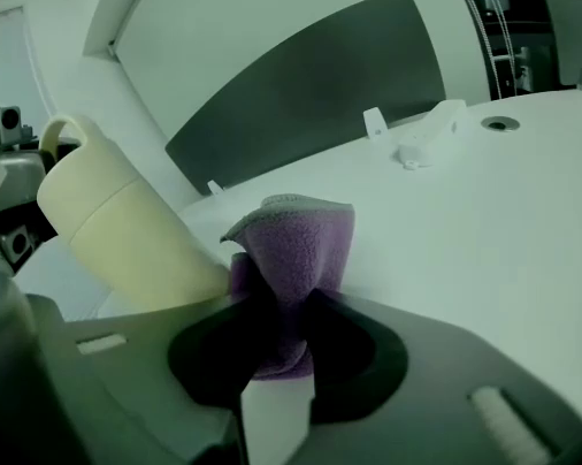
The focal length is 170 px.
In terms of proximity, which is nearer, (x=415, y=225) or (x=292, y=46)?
(x=415, y=225)

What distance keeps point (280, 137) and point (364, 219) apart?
12.30 inches

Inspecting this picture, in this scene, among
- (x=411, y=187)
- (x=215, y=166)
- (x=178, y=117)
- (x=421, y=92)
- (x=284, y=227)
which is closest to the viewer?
(x=284, y=227)

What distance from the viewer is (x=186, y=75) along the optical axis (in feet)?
1.423

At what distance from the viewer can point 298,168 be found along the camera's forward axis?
15.12 inches

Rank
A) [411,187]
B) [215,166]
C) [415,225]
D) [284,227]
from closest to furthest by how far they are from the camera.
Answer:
1. [284,227]
2. [415,225]
3. [411,187]
4. [215,166]

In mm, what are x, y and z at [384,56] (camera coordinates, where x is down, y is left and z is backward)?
(-304, -168, -191)

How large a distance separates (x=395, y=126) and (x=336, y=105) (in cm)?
13.3

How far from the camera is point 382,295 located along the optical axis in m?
0.122

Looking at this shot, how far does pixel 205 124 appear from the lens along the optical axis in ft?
1.296

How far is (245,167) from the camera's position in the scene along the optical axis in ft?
1.578

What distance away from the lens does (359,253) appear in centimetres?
15.9

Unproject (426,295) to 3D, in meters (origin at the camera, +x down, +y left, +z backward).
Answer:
(0.047, -0.094, -0.103)

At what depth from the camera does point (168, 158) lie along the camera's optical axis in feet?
2.415

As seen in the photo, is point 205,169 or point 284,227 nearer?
point 284,227

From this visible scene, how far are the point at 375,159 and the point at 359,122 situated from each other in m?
0.122

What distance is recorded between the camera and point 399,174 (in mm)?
199

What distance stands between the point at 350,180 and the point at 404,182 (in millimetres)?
84

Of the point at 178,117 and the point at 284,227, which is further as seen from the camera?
the point at 178,117

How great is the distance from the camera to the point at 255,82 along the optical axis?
287 millimetres

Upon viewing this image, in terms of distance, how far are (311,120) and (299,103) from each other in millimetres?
46

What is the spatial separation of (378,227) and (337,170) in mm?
164

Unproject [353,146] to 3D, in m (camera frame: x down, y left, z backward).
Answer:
(-0.179, -0.133, -0.325)
